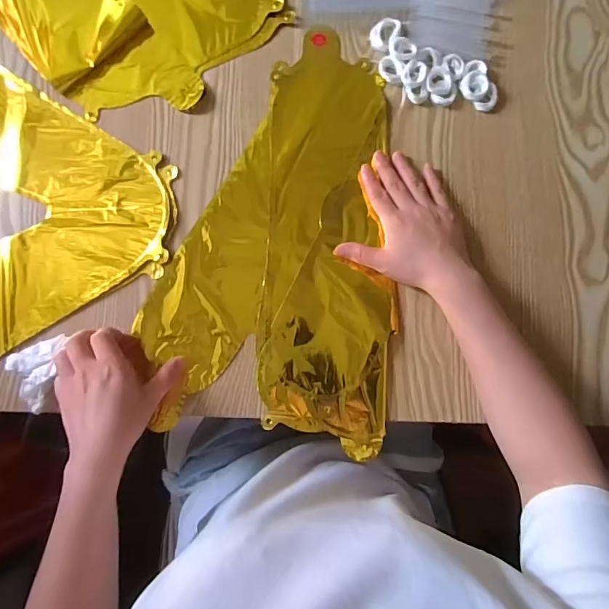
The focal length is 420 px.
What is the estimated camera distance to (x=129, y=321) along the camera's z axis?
1.427ft

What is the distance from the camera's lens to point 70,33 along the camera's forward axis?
1.511ft

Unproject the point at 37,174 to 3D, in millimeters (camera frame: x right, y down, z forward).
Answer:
(-285, -139, 448)

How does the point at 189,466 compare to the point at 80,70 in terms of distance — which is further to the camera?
the point at 189,466

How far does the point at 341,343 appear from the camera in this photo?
0.429 metres

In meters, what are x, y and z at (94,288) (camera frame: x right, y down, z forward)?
(-0.218, -0.017, 0.435)

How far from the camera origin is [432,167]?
0.445 metres

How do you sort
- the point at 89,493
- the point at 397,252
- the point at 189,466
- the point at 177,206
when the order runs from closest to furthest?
the point at 89,493 < the point at 397,252 < the point at 177,206 < the point at 189,466

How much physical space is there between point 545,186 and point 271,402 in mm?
368

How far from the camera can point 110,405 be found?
0.365 metres

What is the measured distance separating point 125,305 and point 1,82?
281 millimetres

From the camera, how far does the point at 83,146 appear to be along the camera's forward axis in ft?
1.484

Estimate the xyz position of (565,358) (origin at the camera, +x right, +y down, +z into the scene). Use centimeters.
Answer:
(26.6, 5.5, 42.9)

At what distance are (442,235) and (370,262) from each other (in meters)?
0.074

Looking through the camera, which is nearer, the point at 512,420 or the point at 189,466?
the point at 512,420

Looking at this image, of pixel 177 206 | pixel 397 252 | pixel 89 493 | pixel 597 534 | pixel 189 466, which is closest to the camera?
pixel 597 534

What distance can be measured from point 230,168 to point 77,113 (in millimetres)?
178

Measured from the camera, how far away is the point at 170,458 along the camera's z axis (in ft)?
2.406

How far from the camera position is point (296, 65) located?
462 mm

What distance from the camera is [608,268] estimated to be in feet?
1.433

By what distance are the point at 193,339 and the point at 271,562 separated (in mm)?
237

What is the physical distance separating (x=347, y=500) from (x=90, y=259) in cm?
34.7
